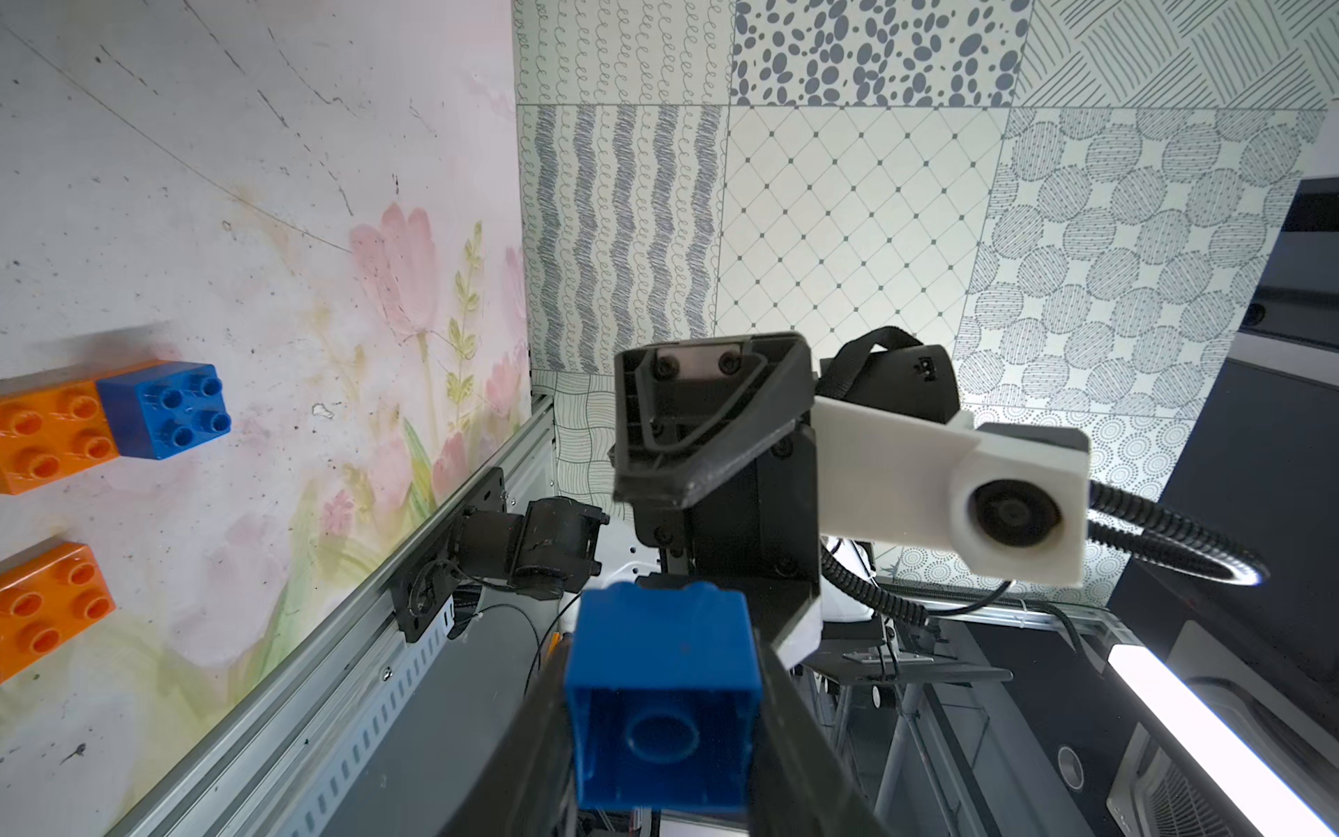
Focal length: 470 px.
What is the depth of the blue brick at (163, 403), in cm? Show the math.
Physical size ~ 3.6 cm
Edges: (154, 366), (176, 453)
Size in pixels = sqrt((176 - 154)**2 + (453 - 366)**2) = 90 px
Depth = focal length * physical size / size in pixels = 470 * 3.6 / 90 = 18.8 cm
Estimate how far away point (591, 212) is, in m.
0.677
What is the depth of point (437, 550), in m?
0.451
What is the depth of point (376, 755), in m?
0.390
